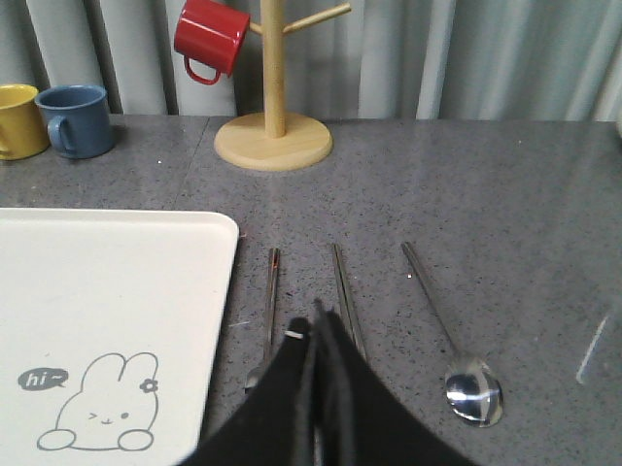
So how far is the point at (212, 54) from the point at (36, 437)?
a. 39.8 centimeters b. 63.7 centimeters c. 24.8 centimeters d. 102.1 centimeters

a

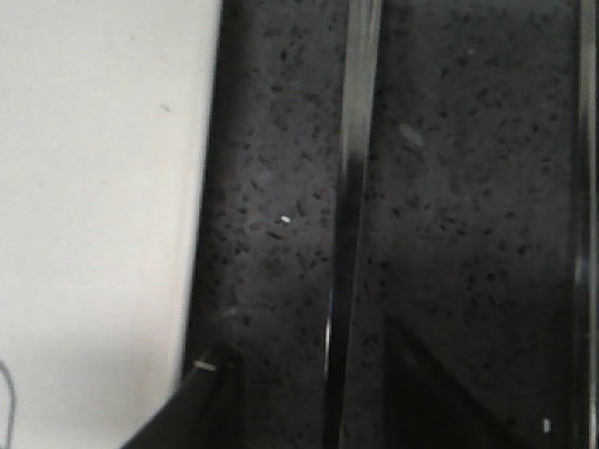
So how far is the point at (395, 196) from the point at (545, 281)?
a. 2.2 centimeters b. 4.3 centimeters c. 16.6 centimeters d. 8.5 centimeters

b

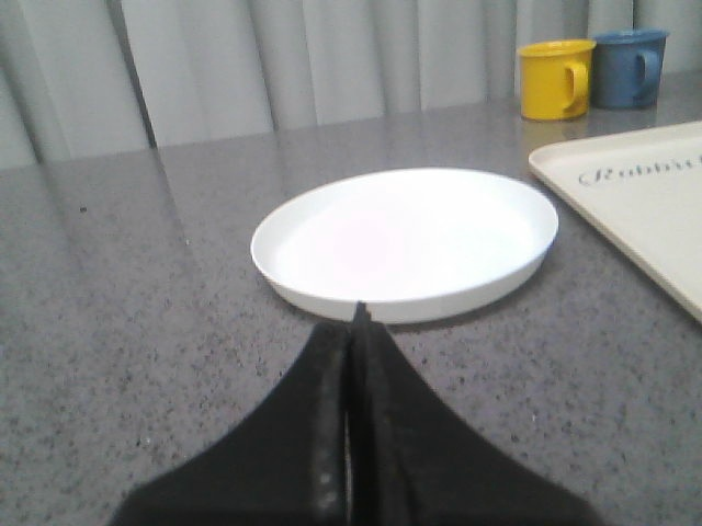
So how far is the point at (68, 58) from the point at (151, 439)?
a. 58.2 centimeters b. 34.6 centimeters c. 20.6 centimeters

a

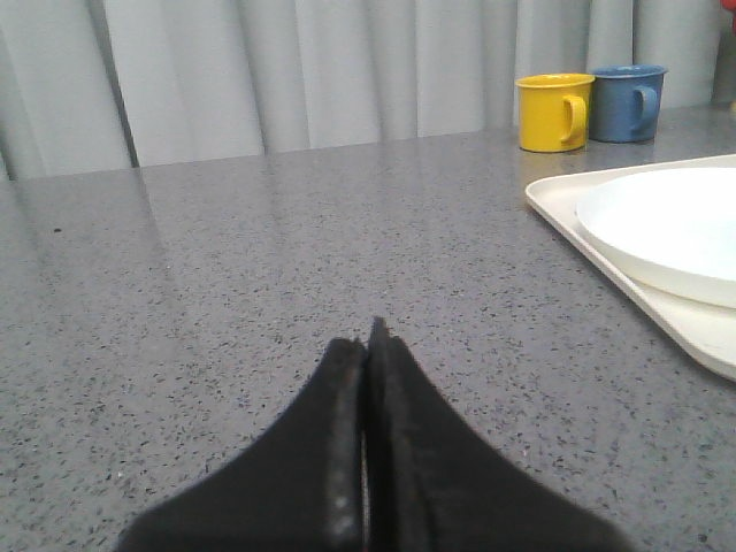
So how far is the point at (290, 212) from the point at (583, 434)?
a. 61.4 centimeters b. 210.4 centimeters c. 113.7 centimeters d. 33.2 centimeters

d

